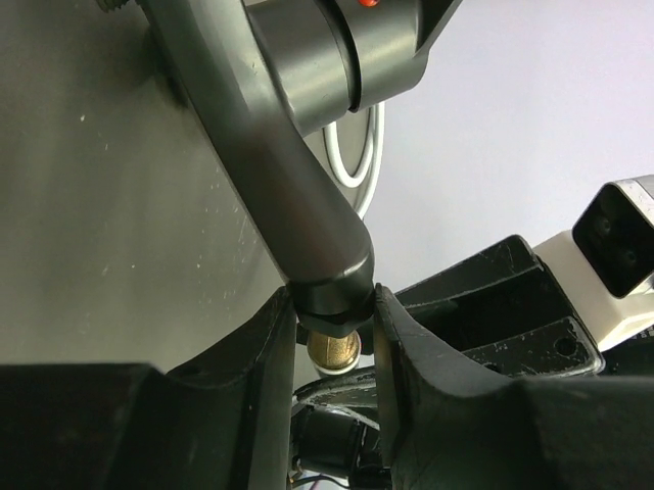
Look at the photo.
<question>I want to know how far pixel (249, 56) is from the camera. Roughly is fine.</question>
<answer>Around 11 cm.</answer>
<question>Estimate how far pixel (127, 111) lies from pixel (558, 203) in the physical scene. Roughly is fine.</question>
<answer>roughly 67 cm</answer>
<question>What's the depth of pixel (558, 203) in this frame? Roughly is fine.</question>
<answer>The depth is 66 cm.</answer>
